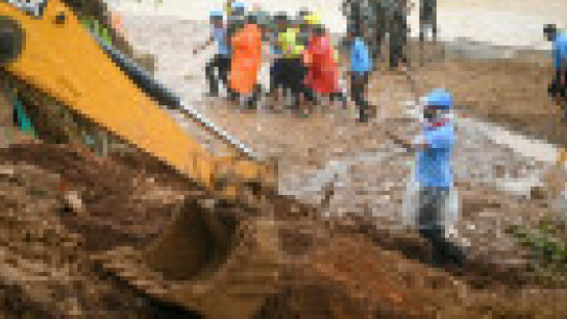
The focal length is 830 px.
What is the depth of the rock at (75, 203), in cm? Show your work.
Endpoints: (73, 190), (73, 213)
Real size ≈ 11.2 cm
Size in pixels = 213 - 190 = 23 px
Distance from the camera = focal length × real size / size in pixels = 830 × 11.2 / 23 = 404.2 cm
